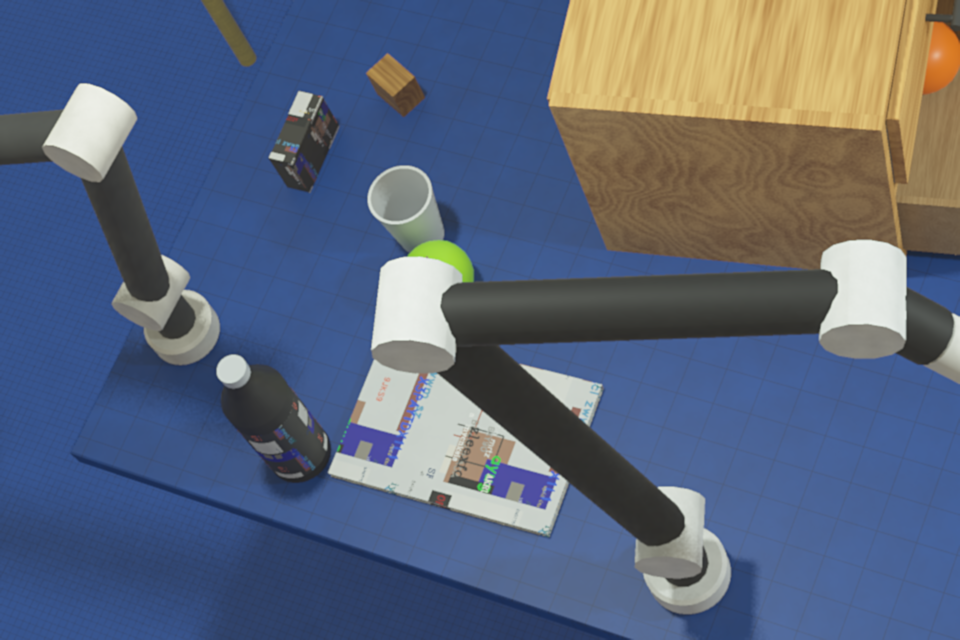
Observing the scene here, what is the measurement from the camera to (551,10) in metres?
2.489

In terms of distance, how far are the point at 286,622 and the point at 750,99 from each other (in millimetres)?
1261

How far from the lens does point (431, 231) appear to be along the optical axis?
235.1 cm

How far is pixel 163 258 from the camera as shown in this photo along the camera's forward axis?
230.3 centimetres

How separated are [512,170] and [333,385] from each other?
0.311m

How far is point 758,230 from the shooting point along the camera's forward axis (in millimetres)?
2216

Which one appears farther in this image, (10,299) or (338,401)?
(10,299)

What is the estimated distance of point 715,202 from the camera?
7.154 feet

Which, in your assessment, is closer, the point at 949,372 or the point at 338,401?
the point at 949,372

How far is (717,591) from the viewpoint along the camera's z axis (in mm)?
2119

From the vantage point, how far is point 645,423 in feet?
7.355

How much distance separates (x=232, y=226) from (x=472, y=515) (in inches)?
18.36

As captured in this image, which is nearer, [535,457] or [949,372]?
[949,372]

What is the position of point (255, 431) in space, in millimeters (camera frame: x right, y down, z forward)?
(-225, 112, 2181)

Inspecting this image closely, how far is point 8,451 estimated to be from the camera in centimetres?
321.5

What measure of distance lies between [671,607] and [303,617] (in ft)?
3.175

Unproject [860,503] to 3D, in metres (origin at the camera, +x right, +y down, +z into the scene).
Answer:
(0.375, 0.181, 2.151)

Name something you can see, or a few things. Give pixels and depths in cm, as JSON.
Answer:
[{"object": "cup", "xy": [406, 206], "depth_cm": 238.8}, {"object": "bottle", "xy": [273, 420], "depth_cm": 217.4}]
